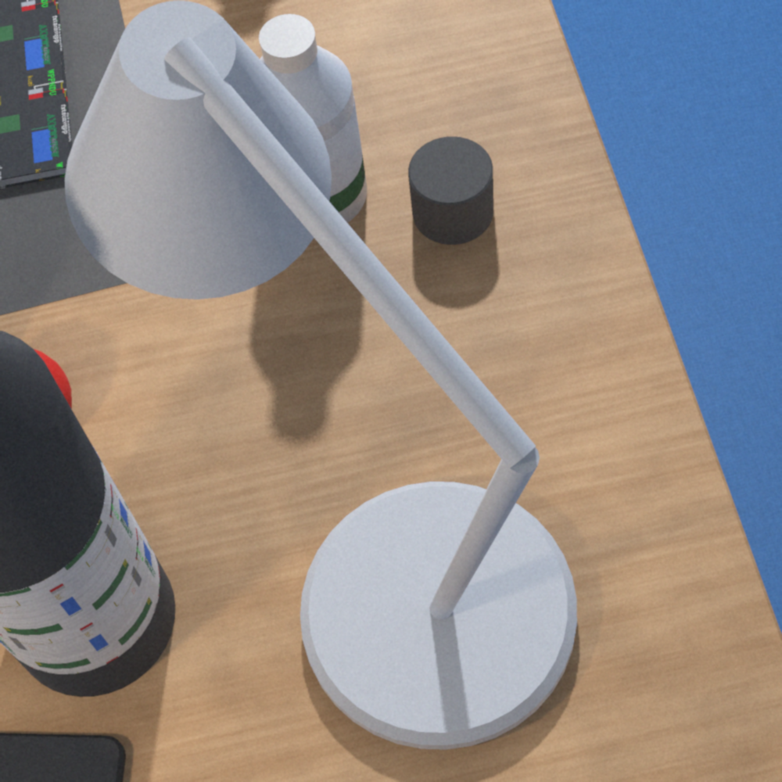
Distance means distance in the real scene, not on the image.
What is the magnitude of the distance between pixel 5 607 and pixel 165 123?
0.25 meters

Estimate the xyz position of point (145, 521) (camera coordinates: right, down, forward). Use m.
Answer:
(-0.136, 0.072, 0.816)

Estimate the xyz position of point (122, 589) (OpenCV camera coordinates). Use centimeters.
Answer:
(-12.7, 9.4, 69.7)

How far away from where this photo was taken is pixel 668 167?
6.490 feet

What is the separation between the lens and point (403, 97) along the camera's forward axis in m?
0.94

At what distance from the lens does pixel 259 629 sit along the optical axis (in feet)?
2.56

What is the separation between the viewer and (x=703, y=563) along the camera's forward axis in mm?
781

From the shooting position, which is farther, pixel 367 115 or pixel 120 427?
pixel 367 115

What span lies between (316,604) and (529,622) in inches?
4.35

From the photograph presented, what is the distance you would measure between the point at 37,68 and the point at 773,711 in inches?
23.84

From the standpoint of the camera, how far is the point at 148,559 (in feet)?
2.40

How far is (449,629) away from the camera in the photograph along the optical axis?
0.76 meters

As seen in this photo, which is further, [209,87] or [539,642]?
[539,642]

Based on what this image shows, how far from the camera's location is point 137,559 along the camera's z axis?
0.71 m

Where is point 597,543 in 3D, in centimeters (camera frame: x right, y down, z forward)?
(11.1, 8.2, 79.0)

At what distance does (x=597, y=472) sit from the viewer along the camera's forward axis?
0.81 m

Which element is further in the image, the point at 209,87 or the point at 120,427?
the point at 120,427

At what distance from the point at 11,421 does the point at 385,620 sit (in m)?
0.27

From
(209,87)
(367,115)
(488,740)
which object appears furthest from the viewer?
(367,115)

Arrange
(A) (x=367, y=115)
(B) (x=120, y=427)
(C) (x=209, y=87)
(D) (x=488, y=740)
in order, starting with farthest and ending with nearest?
(A) (x=367, y=115), (B) (x=120, y=427), (D) (x=488, y=740), (C) (x=209, y=87)

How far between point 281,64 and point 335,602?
11.26 inches

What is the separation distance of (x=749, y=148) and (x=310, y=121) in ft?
4.93

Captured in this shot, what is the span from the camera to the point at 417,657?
0.75 meters
